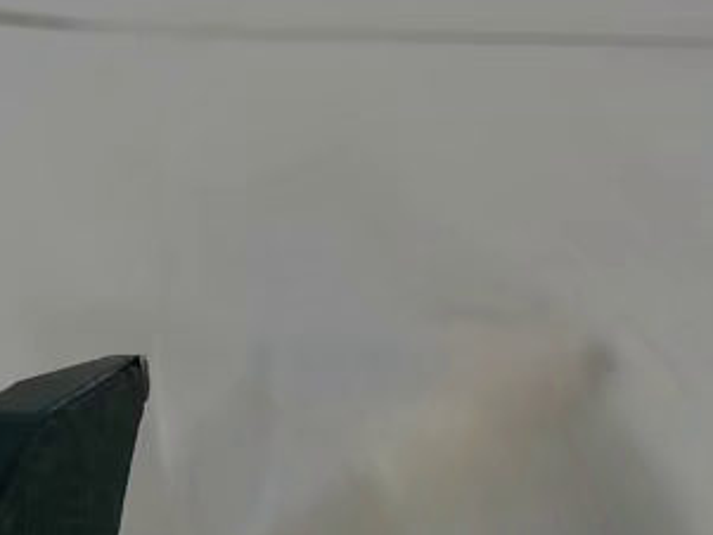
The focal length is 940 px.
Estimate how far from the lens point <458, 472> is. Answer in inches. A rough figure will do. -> 6 inches
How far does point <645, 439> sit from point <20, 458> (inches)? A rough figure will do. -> 5 inches
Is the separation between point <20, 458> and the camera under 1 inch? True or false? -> false
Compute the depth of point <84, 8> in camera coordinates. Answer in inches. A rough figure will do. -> 14 inches
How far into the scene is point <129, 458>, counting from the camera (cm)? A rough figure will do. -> 10 centimeters
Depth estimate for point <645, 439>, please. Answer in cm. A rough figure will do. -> 17 centimeters
